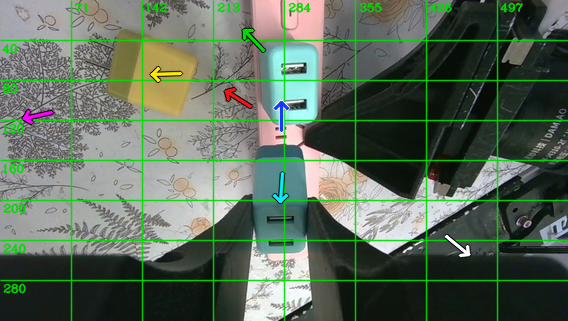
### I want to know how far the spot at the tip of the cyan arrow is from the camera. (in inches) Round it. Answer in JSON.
{"value_in": 5}

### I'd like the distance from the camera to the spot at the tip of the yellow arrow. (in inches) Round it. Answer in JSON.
{"value_in": 7}

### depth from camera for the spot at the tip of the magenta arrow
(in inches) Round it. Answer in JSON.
{"value_in": 8}

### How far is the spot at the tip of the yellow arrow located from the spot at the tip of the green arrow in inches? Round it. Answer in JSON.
{"value_in": 3}

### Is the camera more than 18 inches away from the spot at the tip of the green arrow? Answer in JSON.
{"value": false}

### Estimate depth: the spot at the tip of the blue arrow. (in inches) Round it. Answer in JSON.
{"value_in": 6}

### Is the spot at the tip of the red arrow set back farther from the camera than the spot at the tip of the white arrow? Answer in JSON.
{"value": false}

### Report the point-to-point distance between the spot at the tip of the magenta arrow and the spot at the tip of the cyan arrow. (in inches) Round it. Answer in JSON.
{"value_in": 8}

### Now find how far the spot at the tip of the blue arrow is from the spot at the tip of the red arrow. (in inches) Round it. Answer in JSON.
{"value_in": 3}

